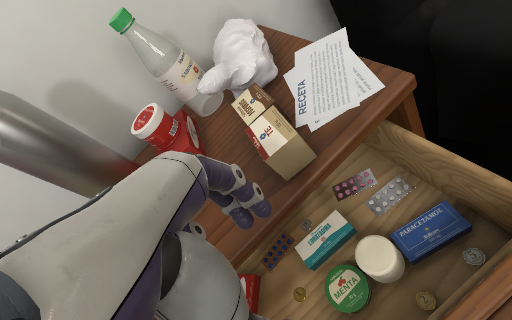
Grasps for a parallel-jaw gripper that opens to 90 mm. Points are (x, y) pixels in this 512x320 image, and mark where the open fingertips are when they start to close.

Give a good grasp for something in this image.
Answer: [[323, 279], [377, 307]]

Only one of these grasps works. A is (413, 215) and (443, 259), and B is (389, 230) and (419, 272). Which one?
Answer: A

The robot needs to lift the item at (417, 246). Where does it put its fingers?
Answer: [[413, 215], [448, 255]]

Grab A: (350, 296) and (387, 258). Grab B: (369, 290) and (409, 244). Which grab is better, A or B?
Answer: B

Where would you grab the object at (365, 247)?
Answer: [[362, 279], [399, 240]]

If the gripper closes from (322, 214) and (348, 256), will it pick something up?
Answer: Yes

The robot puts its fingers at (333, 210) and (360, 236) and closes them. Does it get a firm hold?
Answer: No

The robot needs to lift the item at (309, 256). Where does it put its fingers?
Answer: [[315, 223], [341, 259]]

